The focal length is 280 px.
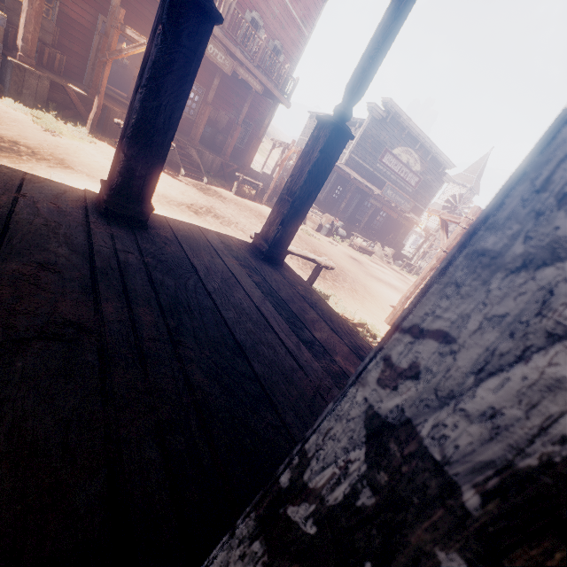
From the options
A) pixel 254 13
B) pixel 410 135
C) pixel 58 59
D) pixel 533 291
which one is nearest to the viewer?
pixel 533 291

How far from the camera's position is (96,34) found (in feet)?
32.6

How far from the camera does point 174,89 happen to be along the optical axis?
203 cm

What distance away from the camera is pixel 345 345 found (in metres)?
2.45

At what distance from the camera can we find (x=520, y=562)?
0.80ft

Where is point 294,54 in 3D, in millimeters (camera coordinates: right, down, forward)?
(649, -13417, 16609)

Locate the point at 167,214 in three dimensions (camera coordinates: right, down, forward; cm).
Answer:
(-248, -147, 607)

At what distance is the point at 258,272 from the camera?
9.47 ft

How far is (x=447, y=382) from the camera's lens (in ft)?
1.00

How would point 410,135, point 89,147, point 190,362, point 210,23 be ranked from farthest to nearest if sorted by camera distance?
point 410,135
point 89,147
point 210,23
point 190,362

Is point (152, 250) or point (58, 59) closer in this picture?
point (152, 250)

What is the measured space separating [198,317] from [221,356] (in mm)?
331

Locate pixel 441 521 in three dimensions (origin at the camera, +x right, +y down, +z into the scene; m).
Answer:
(0.16, 0.24, 0.29)

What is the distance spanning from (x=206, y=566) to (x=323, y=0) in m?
22.7

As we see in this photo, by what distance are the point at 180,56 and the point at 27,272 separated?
1.70 meters

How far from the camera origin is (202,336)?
1.61 m

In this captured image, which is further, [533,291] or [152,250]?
[152,250]

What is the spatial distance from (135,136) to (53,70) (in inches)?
420

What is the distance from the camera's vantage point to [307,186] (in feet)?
10.2

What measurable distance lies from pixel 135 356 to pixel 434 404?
1.25 meters

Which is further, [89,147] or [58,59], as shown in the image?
[58,59]

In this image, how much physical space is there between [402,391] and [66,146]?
28.8 ft

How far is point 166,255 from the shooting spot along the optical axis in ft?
7.34
